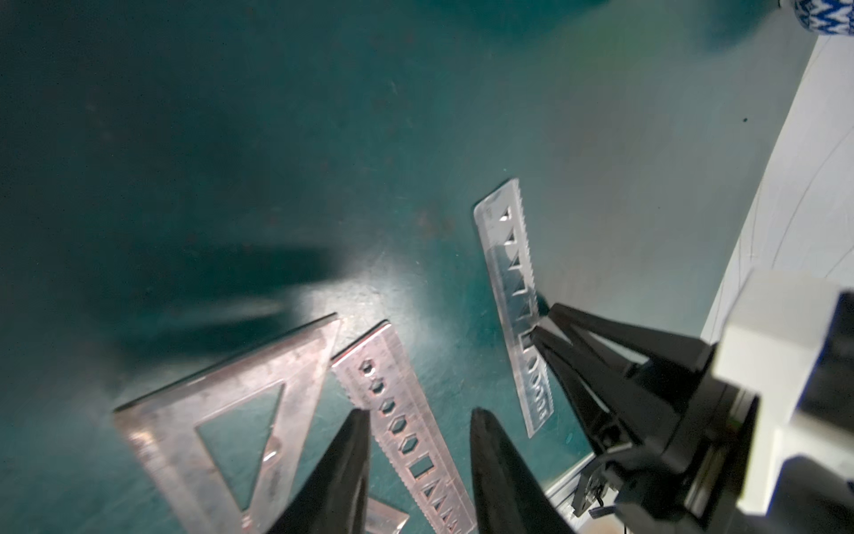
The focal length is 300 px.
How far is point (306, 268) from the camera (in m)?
0.107
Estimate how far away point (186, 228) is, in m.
0.085
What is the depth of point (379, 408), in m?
0.145
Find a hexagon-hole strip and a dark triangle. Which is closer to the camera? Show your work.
Hexagon-hole strip: at (392, 392), depth ≈ 14.7 cm
Dark triangle: at (221, 397), depth ≈ 10.3 cm
Depths: 10.3 < 14.7
Closer to the camera: dark triangle
